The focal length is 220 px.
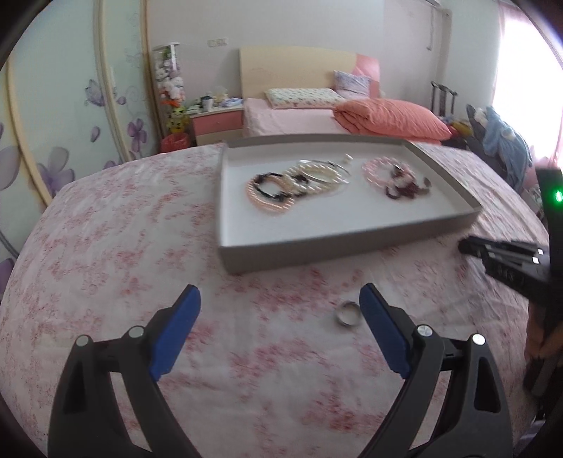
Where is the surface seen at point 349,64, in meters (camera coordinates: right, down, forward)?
(0.713, -1.702, 1.664)

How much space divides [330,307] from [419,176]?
27.7cm

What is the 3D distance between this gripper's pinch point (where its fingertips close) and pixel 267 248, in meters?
0.03

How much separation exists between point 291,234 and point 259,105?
1760mm

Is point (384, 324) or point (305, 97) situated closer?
point (384, 324)

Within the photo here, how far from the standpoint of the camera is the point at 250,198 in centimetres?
24.1

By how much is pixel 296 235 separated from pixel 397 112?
1.25 metres

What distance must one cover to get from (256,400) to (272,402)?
0.01 metres

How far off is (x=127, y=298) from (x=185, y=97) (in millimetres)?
2185

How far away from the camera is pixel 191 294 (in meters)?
0.10

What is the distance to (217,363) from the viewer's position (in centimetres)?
12.2

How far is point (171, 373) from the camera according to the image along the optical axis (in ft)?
0.36

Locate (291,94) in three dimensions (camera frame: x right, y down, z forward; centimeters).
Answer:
(9.1, -114.1, 157.0)

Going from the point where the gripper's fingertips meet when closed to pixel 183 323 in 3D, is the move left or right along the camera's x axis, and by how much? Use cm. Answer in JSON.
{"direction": "left", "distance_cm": 4.4}

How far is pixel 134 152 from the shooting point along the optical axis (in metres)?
1.28

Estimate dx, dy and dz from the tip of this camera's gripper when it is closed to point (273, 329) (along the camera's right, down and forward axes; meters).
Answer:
(-0.005, 0.035, 0.011)

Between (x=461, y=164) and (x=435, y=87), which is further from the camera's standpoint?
(x=435, y=87)

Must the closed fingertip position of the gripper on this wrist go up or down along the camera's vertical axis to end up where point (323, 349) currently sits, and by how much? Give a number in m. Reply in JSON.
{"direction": "down", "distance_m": 0.047}

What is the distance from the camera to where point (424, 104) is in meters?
2.15

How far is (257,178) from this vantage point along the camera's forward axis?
0.26 metres

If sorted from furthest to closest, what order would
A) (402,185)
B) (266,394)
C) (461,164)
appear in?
(461,164)
(402,185)
(266,394)

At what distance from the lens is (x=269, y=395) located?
4.23 inches

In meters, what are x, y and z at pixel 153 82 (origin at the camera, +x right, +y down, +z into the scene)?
(-1.200, -1.386, 1.414)

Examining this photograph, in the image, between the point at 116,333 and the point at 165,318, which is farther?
the point at 116,333

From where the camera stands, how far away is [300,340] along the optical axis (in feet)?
0.44

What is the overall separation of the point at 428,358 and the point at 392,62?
9.498 ft

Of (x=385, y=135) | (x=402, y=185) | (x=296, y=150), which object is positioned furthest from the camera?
(x=385, y=135)
